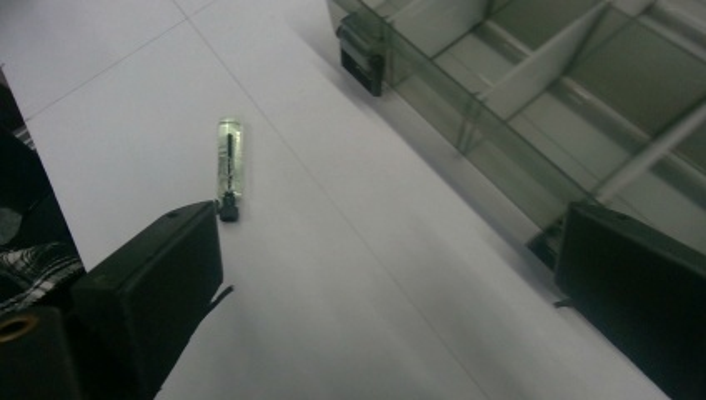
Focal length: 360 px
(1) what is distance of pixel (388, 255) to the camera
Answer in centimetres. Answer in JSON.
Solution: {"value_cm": 14.8}
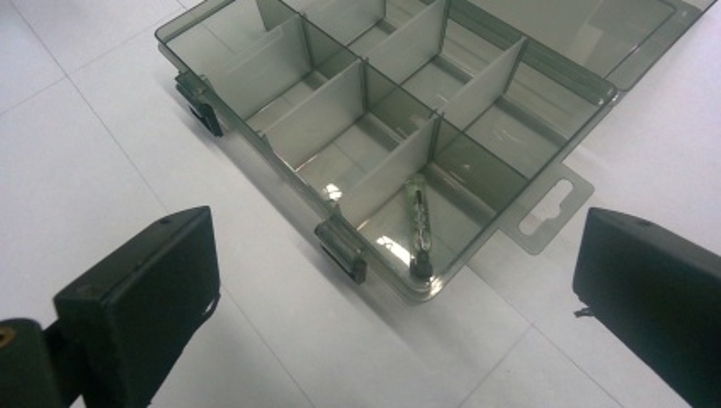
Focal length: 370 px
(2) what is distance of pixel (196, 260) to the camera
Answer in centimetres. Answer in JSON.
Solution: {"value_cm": 8.0}
